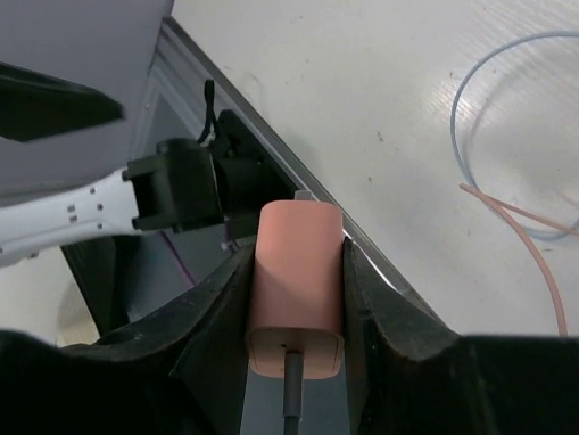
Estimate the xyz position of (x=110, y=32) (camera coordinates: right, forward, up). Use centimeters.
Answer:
(-24.2, 60.4, 25.1)

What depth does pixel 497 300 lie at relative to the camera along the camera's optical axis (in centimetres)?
34.0

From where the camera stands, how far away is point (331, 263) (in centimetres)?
12.9

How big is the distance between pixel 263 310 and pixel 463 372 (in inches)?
2.30

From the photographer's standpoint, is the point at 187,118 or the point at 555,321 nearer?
the point at 555,321

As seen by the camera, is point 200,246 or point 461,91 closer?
point 461,91

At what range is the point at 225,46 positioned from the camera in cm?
54.1

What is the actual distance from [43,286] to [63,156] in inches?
37.56

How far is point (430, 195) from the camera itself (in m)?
0.368

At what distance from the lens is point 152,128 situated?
27.84 inches

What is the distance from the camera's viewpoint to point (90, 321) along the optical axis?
1.417 m

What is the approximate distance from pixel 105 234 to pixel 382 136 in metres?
0.281

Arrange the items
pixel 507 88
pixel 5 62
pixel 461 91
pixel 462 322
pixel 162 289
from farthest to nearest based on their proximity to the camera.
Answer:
pixel 162 289, pixel 5 62, pixel 462 322, pixel 461 91, pixel 507 88

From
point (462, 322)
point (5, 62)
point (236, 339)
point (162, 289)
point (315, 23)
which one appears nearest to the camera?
point (236, 339)

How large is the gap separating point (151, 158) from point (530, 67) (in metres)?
0.320

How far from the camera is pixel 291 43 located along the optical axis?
45.8 cm

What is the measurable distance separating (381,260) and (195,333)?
35.8 cm

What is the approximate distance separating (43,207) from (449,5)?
410 mm

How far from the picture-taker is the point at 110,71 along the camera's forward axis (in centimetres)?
64.5

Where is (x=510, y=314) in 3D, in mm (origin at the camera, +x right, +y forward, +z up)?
(169, 335, -74)

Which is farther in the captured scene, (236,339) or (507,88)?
(507,88)

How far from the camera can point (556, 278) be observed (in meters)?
0.304

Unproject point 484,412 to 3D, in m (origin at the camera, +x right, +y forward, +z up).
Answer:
(0.014, 0.031, -0.014)
